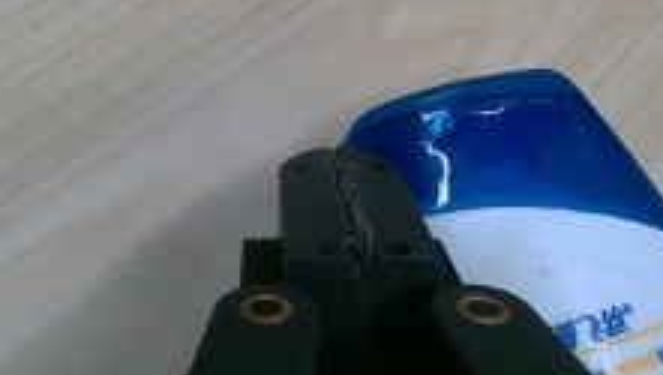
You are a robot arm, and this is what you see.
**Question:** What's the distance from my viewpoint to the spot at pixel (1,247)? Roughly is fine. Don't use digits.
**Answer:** five inches

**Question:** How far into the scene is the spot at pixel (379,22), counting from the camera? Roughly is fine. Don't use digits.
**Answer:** six inches

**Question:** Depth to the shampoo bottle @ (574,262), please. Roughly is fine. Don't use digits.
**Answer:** four inches

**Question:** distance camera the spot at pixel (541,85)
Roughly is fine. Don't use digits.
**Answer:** five inches

